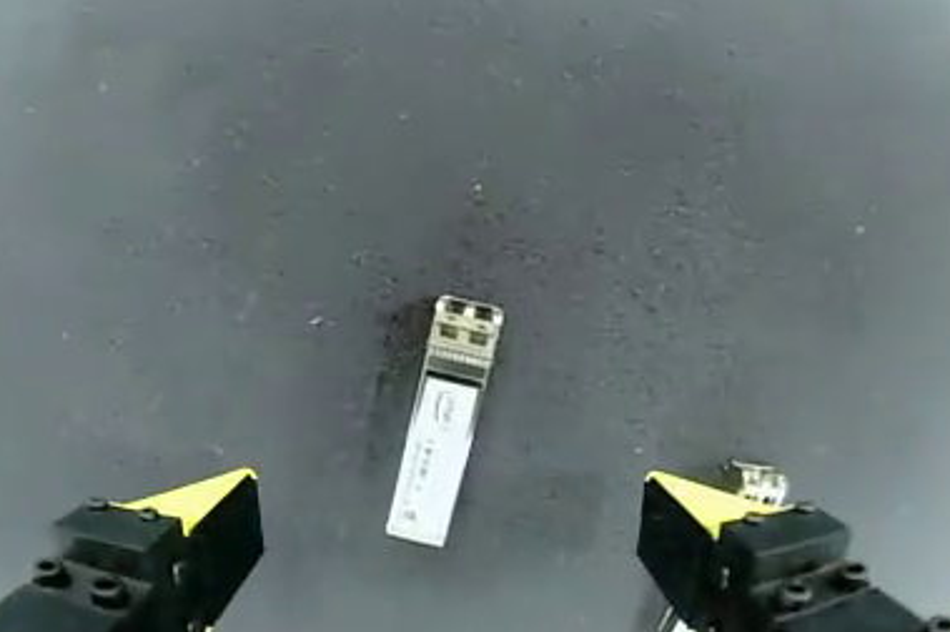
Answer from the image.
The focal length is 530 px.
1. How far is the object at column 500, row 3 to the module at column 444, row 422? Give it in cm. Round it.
10 cm.
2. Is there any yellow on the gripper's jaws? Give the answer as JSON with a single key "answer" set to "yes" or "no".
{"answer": "yes"}
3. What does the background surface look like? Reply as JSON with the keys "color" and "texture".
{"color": "dark grey", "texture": "flat with small specks and marks"}
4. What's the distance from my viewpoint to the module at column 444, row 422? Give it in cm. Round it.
11 cm.
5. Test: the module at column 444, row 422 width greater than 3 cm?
Nope.
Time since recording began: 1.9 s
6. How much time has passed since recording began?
1.9 s
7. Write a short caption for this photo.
Metal module with a white label between gripper jaws
